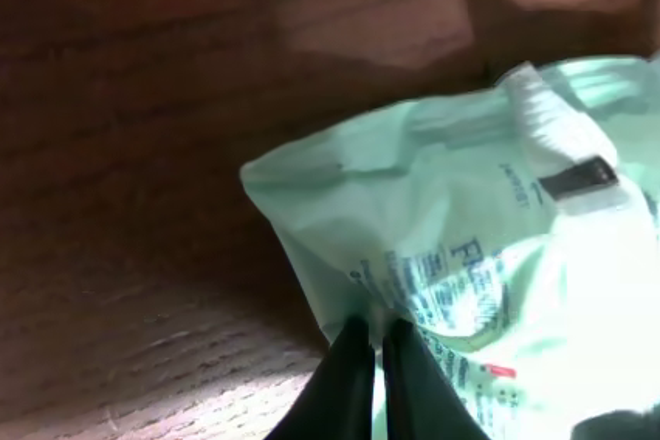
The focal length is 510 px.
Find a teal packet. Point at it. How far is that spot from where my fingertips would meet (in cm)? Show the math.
Where the fingertips would meet: pixel (367, 345), depth ≈ 9.5 cm
Teal packet: pixel (529, 213), depth ≈ 7.4 cm
Forward = object depth - fingertip depth = 7.4 - 9.5 = -2.1 cm
Right of the fingertips ≈ 2.4 cm
Down from the fingertips ≈ -2.7 cm
Total distance = sqrt(forward^2 + right^2 + down^2) = sqrt((-2.1)^2 + 2.4^2 + (-2.7)^2) = 4.2 cm
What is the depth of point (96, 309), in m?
0.070
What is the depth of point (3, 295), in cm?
6.4
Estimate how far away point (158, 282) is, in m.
0.073
